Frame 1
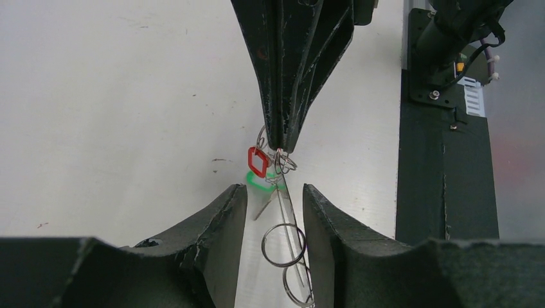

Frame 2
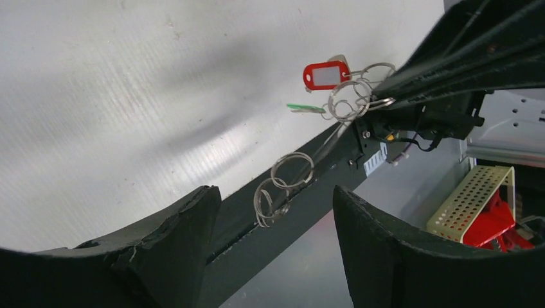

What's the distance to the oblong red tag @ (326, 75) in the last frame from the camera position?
~0.230 metres.

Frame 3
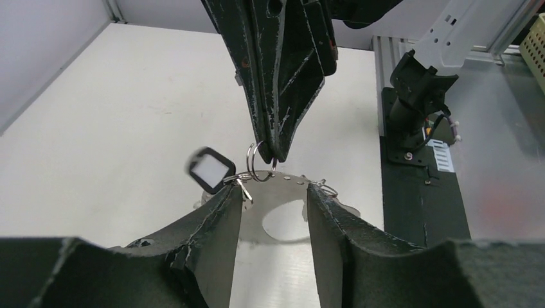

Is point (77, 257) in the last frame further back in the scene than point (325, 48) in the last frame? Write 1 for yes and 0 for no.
0

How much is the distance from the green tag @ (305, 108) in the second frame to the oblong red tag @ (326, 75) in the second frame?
~0.157 metres.

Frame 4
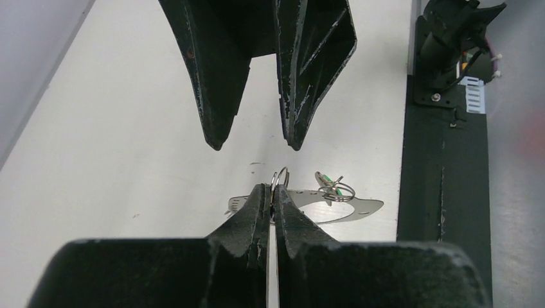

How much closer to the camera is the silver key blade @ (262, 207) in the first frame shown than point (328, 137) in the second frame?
0.098 metres.

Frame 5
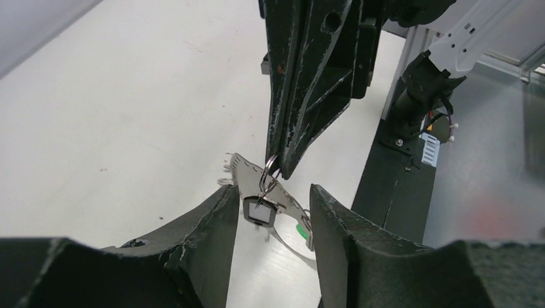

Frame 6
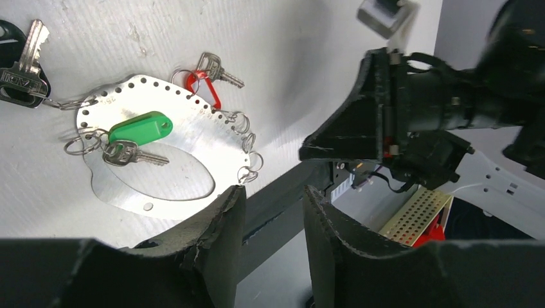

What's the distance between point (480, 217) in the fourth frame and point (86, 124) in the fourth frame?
~0.692 metres.

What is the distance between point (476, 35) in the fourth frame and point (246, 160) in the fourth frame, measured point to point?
~0.386 metres.

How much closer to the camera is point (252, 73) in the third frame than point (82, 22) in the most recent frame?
0.032 metres.

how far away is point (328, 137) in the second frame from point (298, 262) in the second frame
~0.203 metres.

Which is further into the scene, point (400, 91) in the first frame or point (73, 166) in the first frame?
Point (400, 91) in the first frame.

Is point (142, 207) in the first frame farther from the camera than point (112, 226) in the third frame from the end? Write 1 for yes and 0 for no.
0

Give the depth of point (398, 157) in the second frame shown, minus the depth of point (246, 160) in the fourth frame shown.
0.075 metres.

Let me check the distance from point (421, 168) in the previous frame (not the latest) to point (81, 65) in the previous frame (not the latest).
~0.710 metres.

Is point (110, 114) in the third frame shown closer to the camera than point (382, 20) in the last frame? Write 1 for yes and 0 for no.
0

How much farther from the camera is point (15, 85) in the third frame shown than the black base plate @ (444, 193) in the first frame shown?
0.181 metres.

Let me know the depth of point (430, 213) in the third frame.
~0.435 metres.

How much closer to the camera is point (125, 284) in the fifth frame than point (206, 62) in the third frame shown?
0.616 metres.

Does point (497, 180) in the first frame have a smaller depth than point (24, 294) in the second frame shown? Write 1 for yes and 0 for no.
0

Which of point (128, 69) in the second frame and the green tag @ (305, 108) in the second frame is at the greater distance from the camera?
The green tag @ (305, 108) in the second frame.

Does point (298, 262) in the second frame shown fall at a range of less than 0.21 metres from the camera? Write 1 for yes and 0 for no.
0

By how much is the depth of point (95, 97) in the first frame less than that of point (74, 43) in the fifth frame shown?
0.216 metres.

